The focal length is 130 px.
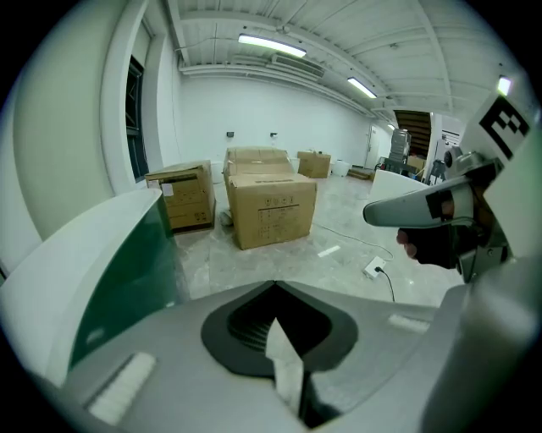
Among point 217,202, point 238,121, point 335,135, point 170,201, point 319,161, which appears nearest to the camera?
point 170,201

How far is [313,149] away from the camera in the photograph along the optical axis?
11.590 feet

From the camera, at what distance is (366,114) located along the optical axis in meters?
3.46

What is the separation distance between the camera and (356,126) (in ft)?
12.21

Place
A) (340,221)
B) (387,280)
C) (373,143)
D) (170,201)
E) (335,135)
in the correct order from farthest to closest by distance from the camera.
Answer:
(373,143) → (335,135) → (340,221) → (170,201) → (387,280)

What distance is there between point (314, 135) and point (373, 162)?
12.498 ft

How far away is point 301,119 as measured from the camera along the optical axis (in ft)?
9.70

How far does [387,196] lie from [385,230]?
1.990 ft

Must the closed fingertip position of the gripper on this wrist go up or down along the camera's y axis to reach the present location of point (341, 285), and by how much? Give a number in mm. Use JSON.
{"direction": "down", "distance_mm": 320}

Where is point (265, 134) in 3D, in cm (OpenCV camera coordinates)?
(-21.0, -208.3, 283.6)

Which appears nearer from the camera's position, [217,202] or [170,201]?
[170,201]

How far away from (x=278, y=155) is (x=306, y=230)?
0.69 m

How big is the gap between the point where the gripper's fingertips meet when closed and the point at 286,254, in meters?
0.75

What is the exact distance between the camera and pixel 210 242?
90.1 cm

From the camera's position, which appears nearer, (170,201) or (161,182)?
(161,182)

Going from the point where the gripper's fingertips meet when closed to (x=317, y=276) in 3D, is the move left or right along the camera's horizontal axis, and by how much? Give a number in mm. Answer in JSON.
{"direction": "right", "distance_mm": 239}

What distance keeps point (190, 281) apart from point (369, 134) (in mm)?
7009

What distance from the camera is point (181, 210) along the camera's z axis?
2.867ft

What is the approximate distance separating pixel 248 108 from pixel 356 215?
10.203ft

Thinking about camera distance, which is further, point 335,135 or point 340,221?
point 335,135

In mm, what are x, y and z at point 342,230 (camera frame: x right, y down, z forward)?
(630, 108, 1095)

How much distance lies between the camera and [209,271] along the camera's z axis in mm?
678

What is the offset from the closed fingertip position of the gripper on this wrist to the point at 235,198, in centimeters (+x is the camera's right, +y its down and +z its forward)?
(-20.9, -16.2, 54.6)

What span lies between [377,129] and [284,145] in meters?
4.83

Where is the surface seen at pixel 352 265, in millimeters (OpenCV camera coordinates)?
(519, 307, 742)

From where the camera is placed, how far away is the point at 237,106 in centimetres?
227.1

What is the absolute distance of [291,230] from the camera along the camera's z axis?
907mm
